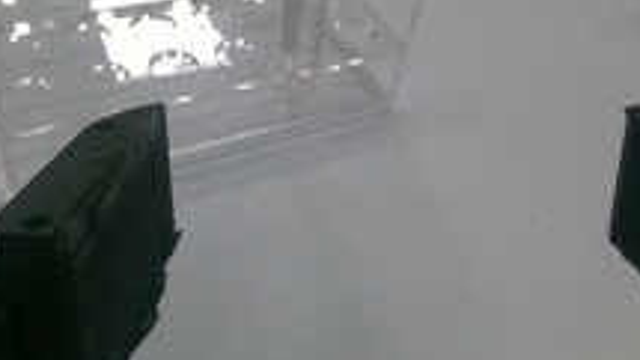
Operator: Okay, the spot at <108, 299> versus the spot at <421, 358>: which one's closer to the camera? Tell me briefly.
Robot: Looks like the spot at <108, 299>.
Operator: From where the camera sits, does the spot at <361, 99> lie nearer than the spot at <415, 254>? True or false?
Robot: False.
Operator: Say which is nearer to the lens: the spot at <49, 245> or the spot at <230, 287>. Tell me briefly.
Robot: That's the spot at <49, 245>.
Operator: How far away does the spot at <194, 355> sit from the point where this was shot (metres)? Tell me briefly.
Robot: 0.190 meters.
